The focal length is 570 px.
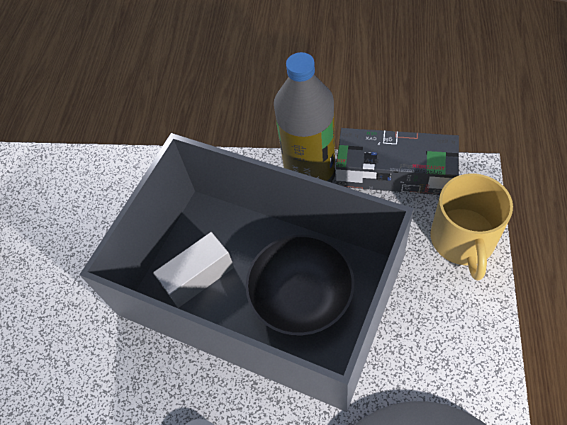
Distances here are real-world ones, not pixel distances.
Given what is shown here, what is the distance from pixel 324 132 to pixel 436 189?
0.18m

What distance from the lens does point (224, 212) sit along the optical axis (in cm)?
76.6

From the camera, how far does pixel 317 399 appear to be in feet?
2.07

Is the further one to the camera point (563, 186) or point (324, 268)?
point (563, 186)

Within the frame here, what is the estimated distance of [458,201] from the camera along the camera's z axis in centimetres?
71.9

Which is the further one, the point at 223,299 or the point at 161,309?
the point at 223,299

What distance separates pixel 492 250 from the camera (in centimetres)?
69.0

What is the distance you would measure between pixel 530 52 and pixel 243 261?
1.40 meters

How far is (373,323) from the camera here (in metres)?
0.58

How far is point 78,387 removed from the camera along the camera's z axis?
2.186 feet

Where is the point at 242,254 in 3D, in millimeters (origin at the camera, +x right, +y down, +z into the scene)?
(-52, 54, 732)

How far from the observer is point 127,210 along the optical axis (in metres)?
0.64

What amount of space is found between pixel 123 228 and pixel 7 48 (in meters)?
1.62

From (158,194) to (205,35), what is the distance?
133.4cm

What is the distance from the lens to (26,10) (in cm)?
205.2

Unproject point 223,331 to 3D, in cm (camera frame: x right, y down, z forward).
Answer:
(-5.8, 11.6, 55.9)

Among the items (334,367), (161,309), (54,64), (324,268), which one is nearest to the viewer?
(161,309)
